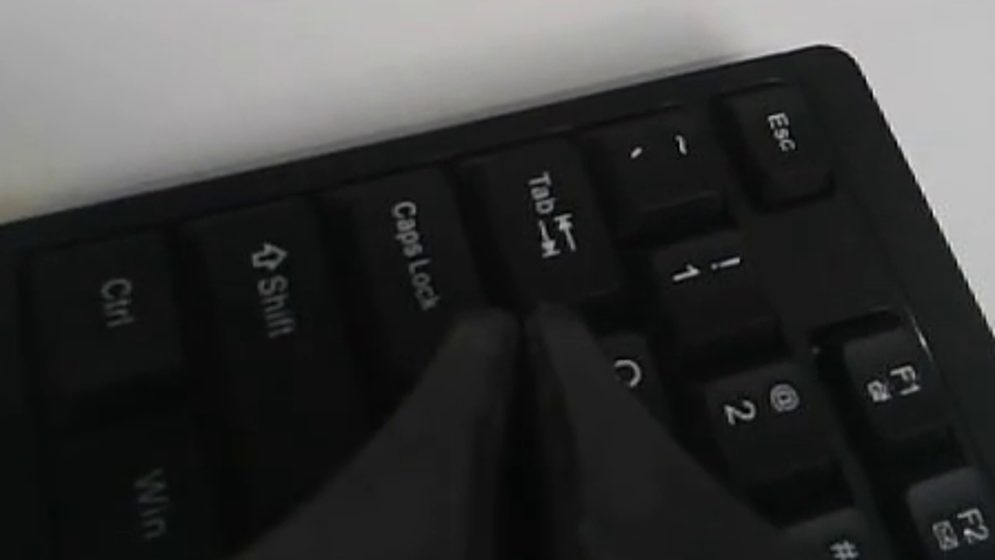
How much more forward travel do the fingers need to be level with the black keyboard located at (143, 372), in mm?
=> 15 mm
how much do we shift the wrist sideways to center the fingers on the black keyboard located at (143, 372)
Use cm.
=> left 4.5 cm
